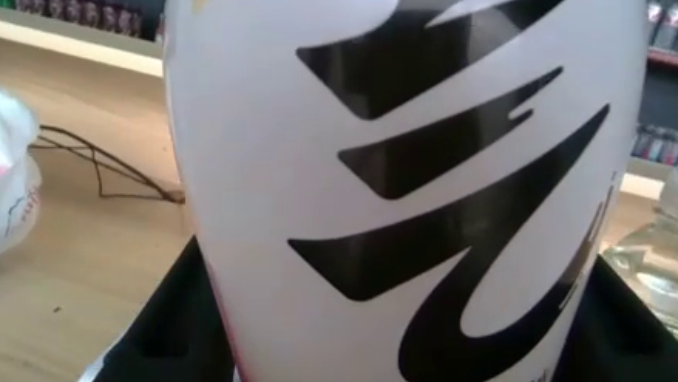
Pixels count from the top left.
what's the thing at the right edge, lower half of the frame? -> It's a clear container with pale liquid in it, partly cut off by the frame.
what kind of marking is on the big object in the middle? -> It has bold black brush-stroke style lettering on a white surface.
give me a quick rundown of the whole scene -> A large white object with black strokes on it fills the middle of the view, with dark gripper parts on both sides at the bottom. Behind it is a light wood-look surface with a white item and a thin dark cable on the left, and a see-through container on the right. Shelves lined with small packaged items run along the back.
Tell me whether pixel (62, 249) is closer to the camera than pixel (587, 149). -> no
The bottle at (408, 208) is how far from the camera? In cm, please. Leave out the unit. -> 6.0
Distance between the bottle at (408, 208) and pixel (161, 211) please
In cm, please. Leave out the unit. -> 54.0
